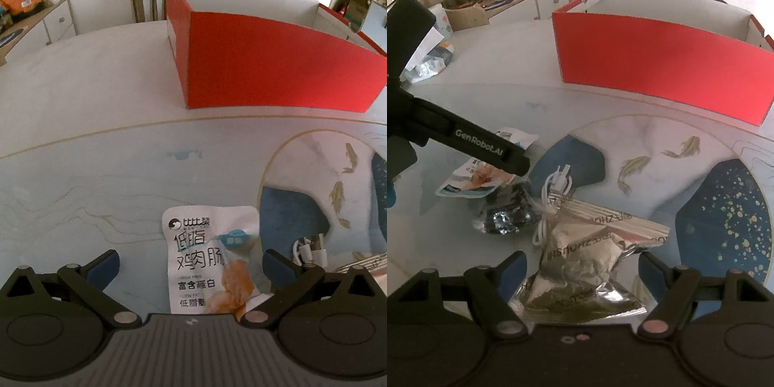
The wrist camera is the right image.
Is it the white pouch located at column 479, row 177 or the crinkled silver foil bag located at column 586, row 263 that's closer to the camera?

crinkled silver foil bag

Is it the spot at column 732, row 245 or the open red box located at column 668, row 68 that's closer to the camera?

spot at column 732, row 245

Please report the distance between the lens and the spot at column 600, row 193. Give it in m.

0.223

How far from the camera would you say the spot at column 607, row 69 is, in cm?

28.3

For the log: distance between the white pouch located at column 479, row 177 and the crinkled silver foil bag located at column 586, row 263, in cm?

14.9

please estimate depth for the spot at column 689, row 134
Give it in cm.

25.4

